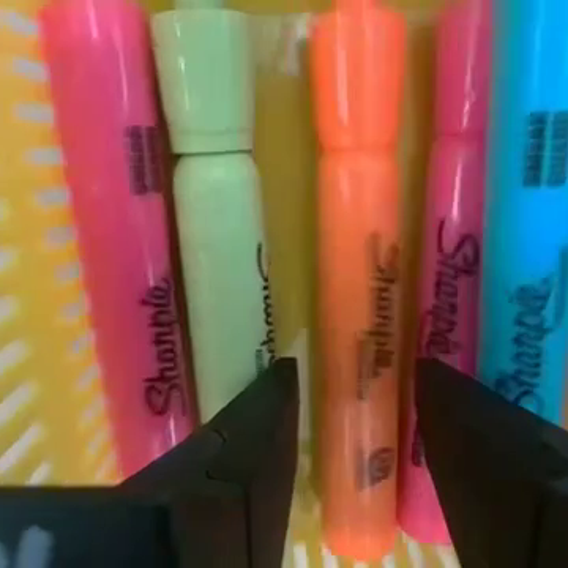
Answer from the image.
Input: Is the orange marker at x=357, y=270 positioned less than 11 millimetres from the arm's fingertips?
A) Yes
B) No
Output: B)
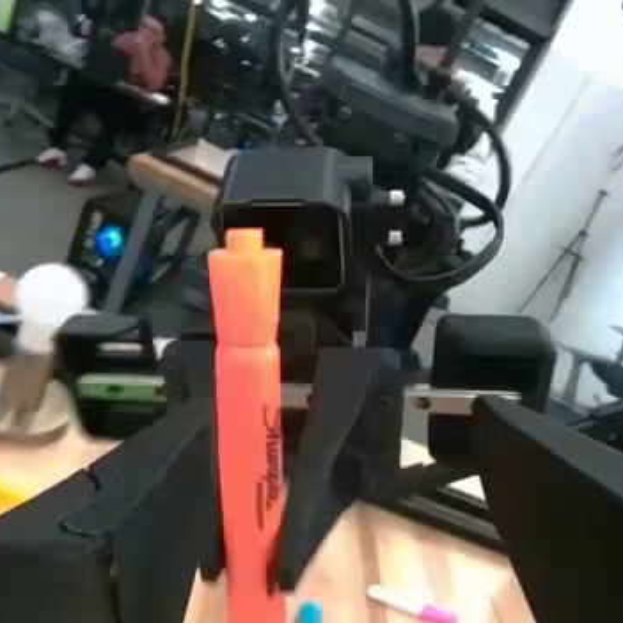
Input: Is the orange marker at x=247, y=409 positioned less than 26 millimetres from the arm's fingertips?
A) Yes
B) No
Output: B)
